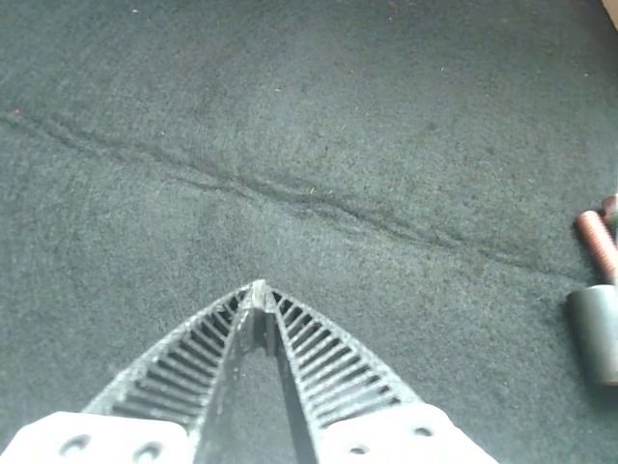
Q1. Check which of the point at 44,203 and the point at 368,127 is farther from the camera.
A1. The point at 368,127.

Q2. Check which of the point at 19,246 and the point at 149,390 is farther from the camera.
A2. The point at 19,246.

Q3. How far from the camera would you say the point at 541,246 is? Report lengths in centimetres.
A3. 18.0 cm.

